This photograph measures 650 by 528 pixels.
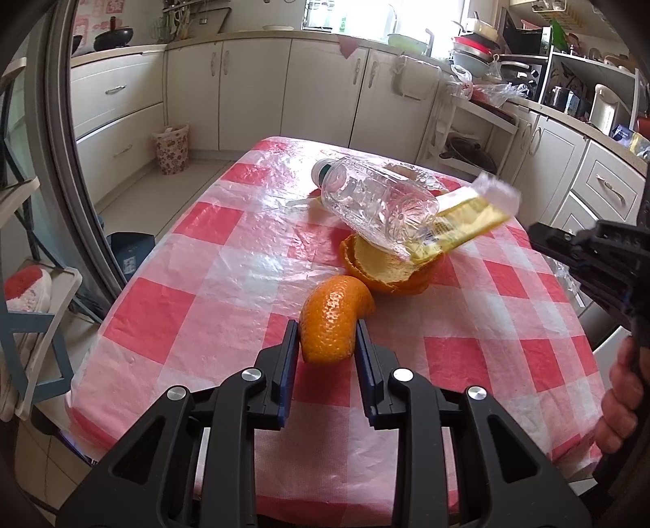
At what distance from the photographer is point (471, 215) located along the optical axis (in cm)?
16.7

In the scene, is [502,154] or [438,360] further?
[502,154]

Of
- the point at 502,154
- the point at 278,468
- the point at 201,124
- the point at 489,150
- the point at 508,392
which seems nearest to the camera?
the point at 278,468

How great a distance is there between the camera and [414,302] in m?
0.189

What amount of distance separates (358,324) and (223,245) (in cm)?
13.7

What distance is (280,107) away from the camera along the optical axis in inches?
42.34

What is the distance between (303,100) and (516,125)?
1.037m

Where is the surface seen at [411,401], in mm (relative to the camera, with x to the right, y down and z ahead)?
(26, 41, 64)

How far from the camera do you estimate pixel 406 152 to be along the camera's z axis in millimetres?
1162

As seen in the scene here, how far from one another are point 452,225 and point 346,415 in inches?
5.77

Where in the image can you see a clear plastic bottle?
(376, 203)

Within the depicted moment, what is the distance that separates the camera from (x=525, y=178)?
0.761m

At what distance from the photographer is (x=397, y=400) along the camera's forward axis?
69 mm

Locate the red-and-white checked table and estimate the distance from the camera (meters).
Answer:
(203, 301), 0.155 meters

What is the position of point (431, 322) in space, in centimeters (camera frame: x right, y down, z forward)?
(8.3, 4.4, 17.7)

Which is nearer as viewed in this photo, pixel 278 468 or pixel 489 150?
pixel 278 468

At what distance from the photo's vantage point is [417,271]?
0.530ft

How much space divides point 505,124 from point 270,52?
1.144 metres

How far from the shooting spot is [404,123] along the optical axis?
1.056 meters
